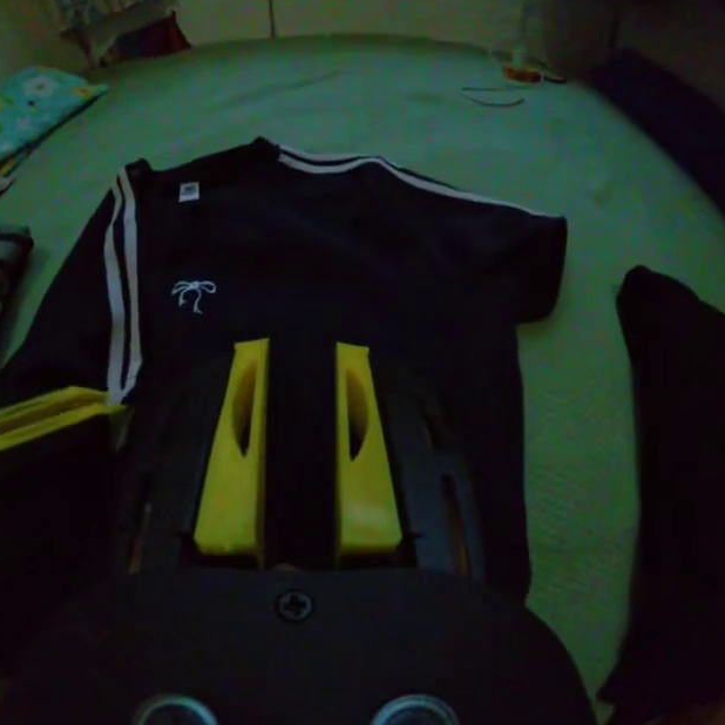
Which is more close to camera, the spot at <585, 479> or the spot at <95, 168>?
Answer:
the spot at <585, 479>
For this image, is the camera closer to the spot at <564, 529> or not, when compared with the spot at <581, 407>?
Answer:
yes
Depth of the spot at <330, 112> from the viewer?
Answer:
~524 mm
